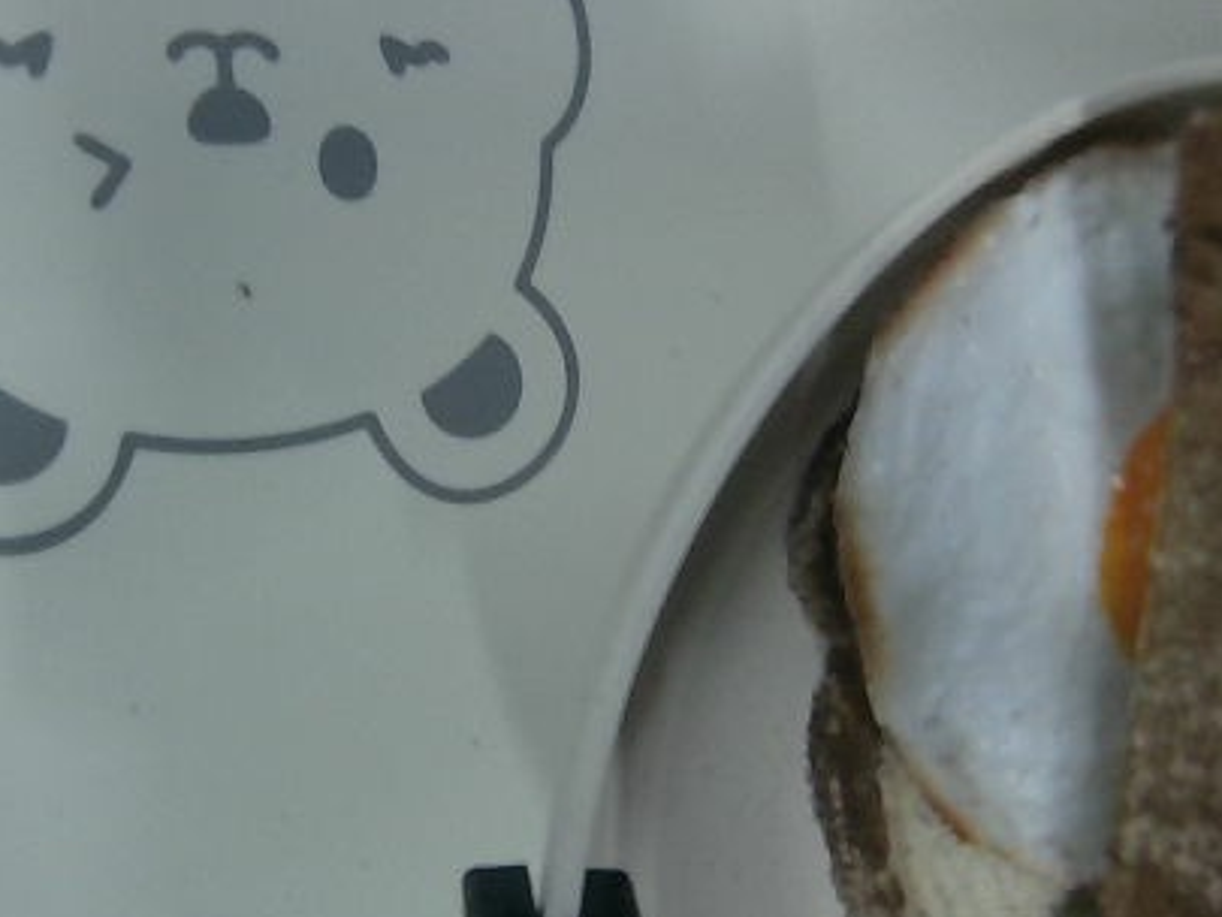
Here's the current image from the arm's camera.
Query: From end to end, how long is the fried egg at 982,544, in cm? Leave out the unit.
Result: 8.0
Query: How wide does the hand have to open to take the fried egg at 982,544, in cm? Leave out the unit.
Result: 3.1
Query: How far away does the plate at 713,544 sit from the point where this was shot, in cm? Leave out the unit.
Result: 18.4
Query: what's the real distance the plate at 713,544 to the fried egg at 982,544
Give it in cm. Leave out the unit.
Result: 3.3
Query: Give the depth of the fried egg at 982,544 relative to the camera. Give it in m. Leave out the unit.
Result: 0.169
